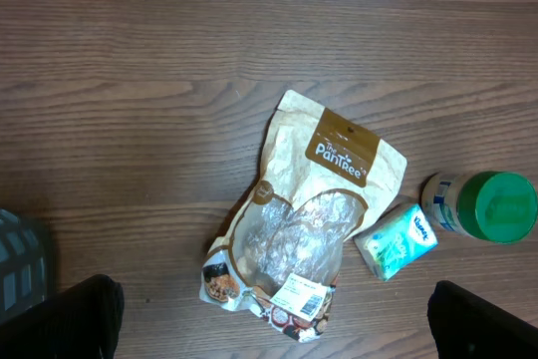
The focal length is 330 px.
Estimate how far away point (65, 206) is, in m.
0.310
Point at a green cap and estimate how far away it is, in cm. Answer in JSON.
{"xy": [496, 208], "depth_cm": 28.8}
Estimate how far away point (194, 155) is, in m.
0.328
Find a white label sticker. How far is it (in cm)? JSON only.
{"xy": [299, 297], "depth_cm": 30.6}
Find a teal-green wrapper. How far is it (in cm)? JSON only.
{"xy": [399, 238], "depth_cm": 33.2}
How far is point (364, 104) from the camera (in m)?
0.354
